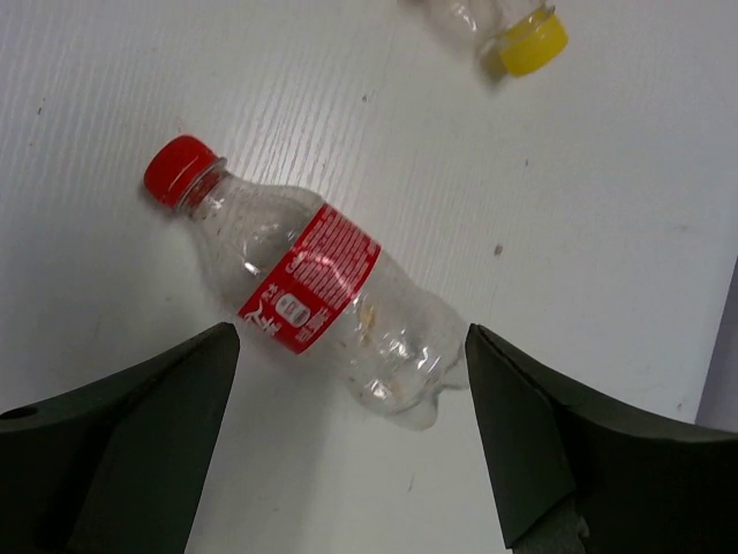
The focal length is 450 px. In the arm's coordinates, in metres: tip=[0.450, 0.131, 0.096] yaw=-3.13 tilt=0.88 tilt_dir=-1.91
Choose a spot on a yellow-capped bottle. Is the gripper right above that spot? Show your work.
Yellow-capped bottle: pixel (519, 31)
Spot straight below the gripper: (325, 321)
Gap right in the image ≈ 0.108 m
Gap up in the image ≈ 0.138 m
Image right, in the arm's axes = (cos(yaw), sin(yaw)) = (cos(-3.13), sin(-3.13)) = (-1.000, -0.012)
Image up, in the arm's axes = (-sin(yaw), cos(yaw)) = (0.012, -1.000)
Move = gap right × image right + gap up × image up = 0.108 × (-1.000, -0.012) + 0.138 × (0.012, -1.000) = (-0.106, -0.139) m
New position = tip + move = (0.450, 0.131) + (-0.106, -0.139) = (0.344, -0.008) m
Distance to move = √((-0.106)² + (-0.139)²) = 0.175 m
Lined up (within 0.02 m)? 0.175 ≥ 0.02, so no
